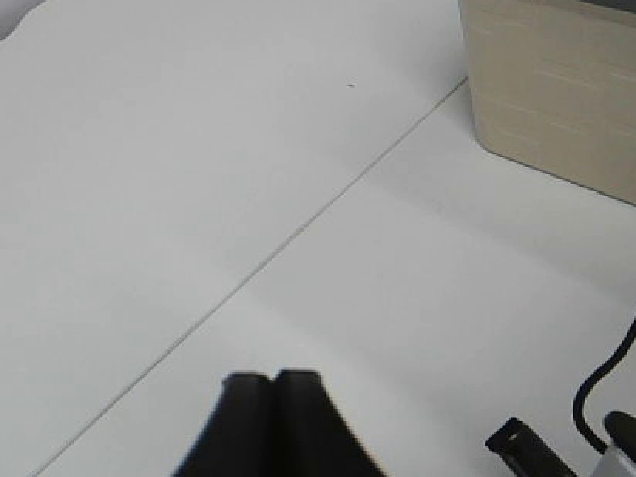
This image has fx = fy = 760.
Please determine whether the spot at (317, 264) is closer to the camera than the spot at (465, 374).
No
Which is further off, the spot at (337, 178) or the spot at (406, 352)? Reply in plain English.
Of the spot at (337, 178) and the spot at (406, 352), the more distant from the viewpoint is the spot at (337, 178).
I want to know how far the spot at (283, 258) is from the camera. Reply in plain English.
In camera coordinates, the spot at (283, 258) has a depth of 0.670 m.
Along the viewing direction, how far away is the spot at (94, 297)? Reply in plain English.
The z-distance from the camera to the spot at (94, 297) is 0.682 m.
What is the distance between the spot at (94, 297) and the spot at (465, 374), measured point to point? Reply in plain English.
Measured in 3D, the distance from the spot at (94, 297) to the spot at (465, 374) is 0.333 m.
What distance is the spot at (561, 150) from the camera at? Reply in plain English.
From the viewpoint of this photo, the spot at (561, 150) is 0.640 m away.
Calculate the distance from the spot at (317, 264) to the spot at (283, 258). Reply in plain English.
The vector from the spot at (317, 264) to the spot at (283, 258) has a length of 0.032 m.
